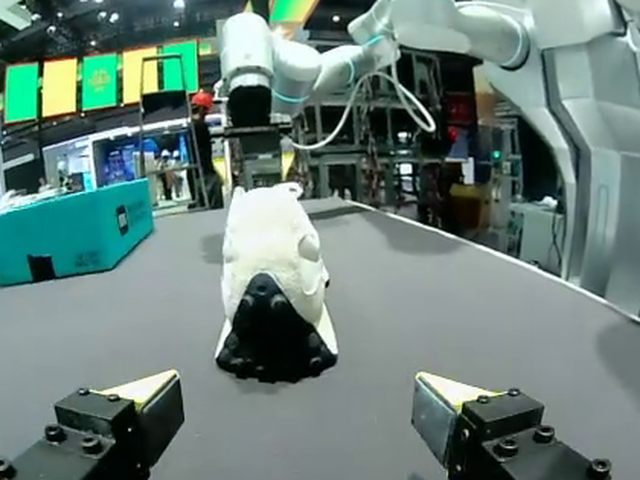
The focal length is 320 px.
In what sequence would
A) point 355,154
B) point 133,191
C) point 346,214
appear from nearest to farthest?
point 133,191 → point 346,214 → point 355,154

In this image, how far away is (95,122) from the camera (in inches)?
163.53

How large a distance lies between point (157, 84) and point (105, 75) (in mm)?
3030

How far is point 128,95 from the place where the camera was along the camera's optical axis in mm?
4262

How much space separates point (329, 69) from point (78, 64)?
5669 mm

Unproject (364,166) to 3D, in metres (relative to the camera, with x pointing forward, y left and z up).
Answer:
(2.720, -0.386, 0.632)

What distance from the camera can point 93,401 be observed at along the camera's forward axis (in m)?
0.057

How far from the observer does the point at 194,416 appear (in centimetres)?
16.8

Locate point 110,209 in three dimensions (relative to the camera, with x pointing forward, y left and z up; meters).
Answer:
(0.489, 0.373, 0.061)

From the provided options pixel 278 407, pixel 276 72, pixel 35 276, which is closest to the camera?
pixel 278 407

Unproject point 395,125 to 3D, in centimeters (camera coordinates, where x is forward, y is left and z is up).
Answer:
(275.0, -68.2, 104.2)

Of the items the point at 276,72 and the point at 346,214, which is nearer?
the point at 276,72

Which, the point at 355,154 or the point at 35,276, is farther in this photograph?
the point at 355,154

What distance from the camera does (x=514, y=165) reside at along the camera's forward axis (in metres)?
1.938

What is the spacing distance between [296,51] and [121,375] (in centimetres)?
61.6

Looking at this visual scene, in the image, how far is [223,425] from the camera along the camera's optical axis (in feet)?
0.532

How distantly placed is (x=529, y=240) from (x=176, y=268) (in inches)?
49.67

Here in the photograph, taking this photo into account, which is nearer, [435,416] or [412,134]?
[435,416]

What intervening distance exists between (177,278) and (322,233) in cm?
30.7

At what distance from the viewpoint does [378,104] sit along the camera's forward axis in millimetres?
2566

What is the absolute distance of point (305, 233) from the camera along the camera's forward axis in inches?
8.35

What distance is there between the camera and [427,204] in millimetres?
3065

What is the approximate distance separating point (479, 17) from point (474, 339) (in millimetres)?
595
